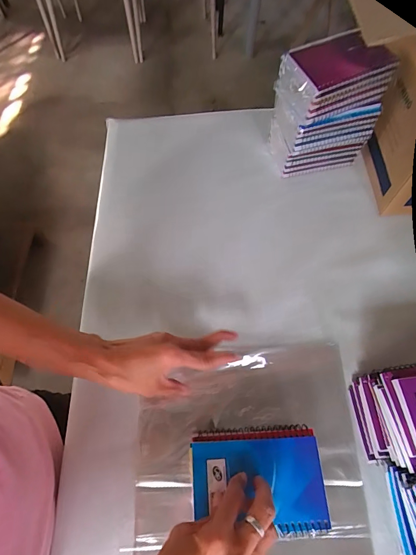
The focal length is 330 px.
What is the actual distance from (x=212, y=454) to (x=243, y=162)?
0.498 meters

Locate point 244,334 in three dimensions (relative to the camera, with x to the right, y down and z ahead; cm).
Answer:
(5.0, 7.9, 45.8)

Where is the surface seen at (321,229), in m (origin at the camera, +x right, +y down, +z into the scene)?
(0.192, -0.081, 0.555)

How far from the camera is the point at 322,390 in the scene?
422 mm

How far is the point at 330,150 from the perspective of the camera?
22.11 inches

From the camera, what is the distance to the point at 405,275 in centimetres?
51.7

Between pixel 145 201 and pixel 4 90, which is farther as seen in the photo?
pixel 4 90

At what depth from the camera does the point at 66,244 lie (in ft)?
4.758

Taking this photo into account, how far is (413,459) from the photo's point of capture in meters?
0.327

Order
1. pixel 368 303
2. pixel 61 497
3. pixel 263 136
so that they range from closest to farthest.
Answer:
pixel 61 497 < pixel 368 303 < pixel 263 136

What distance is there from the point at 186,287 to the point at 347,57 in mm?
423

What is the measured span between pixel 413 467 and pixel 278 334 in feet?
0.662

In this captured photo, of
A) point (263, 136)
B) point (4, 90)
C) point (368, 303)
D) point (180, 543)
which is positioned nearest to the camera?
point (180, 543)

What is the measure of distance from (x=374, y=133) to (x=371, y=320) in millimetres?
315

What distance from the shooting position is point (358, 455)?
39.1 centimetres

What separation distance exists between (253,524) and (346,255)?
39.5 centimetres

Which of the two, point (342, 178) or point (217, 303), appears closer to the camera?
point (217, 303)

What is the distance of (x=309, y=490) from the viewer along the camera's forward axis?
328 mm

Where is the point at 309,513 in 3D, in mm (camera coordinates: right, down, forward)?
(98, 229, 319)

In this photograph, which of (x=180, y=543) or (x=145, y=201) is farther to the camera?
(x=145, y=201)

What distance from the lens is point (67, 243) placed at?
144.7 centimetres

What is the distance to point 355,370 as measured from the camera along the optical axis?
0.437 metres

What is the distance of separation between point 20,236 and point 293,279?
1367 mm
